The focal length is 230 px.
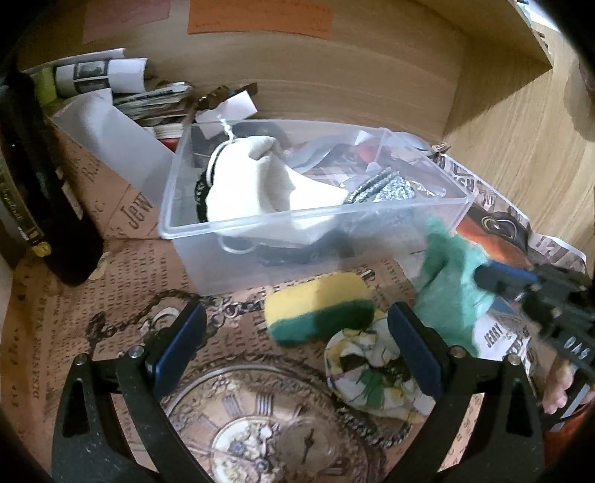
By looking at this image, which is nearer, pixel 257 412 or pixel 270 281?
pixel 257 412

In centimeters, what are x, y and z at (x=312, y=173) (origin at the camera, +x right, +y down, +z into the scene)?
(2.0, -8.9, 29.6)

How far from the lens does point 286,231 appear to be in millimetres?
129

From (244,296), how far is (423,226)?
0.159m

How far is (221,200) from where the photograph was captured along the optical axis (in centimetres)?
13.0

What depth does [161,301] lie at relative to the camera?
0.148m

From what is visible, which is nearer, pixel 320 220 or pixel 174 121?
pixel 320 220

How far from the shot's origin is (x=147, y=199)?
0.156m

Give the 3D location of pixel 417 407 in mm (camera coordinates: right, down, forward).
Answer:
(74, 103, 97)

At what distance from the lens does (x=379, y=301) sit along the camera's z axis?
0.171 m

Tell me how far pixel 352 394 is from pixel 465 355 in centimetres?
6.6

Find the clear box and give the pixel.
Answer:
[260,219]

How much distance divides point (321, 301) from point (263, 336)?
5.0 cm

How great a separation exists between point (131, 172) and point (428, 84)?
51.0 centimetres

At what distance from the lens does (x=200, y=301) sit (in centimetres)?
15.2

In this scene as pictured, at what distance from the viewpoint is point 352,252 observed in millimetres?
173

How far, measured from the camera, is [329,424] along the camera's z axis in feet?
0.331
